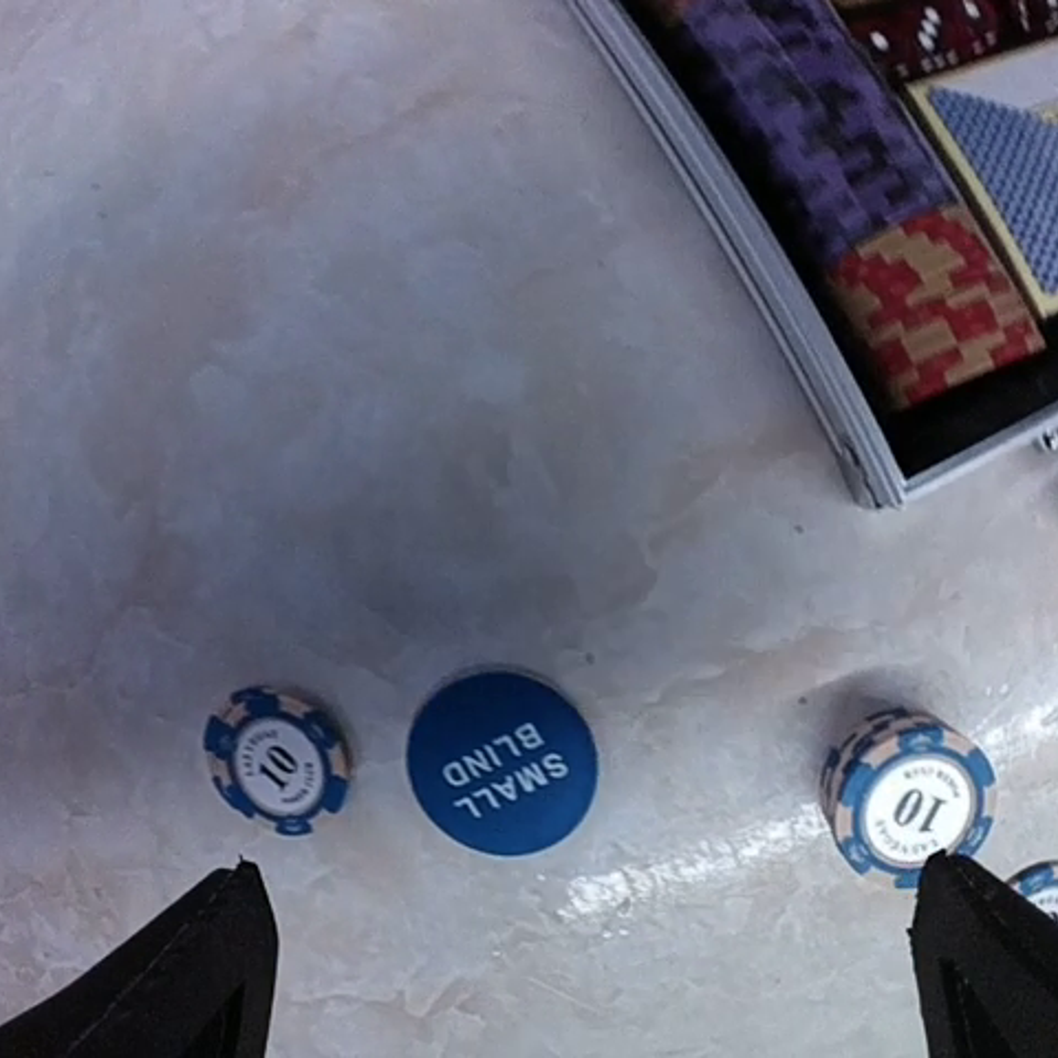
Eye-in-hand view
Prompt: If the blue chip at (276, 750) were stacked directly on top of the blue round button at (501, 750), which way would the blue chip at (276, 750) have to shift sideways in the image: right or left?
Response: right

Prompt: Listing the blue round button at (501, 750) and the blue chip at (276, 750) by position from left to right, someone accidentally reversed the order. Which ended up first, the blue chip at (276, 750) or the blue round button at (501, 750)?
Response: the blue round button

